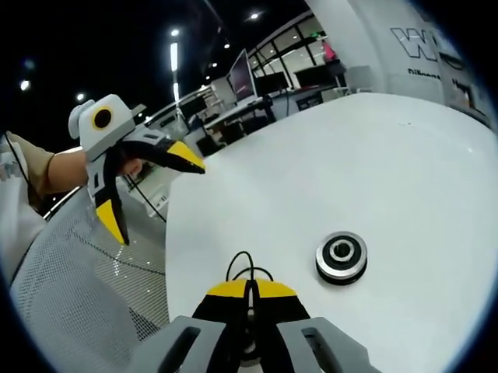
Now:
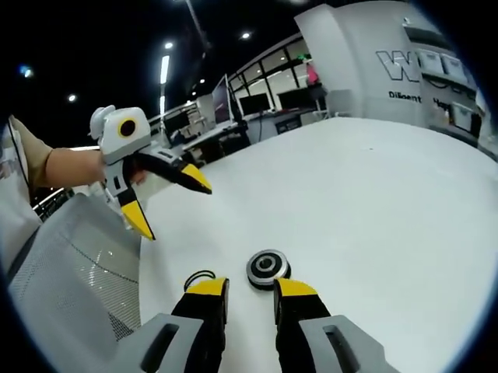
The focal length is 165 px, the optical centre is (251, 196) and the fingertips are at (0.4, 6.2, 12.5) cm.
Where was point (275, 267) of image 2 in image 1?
[352, 255]
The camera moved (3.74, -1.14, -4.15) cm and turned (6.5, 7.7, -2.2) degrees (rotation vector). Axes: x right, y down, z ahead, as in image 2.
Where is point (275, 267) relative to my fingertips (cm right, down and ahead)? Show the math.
In image 1: (352, 255)
Lens distortion: too large to triangulate
Estimated depth ≈ 14.5 cm
Right of the camera ≈ 2.3 cm
Down from the camera ≈ 6.8 cm
Offset = (right, down, depth) - fingertips = (2.3, 6.8, 14.5) - (0.4, 6.2, 12.5) = (1.9, 0.6, 2.0) cm
Is that point where the fingertips would close? no
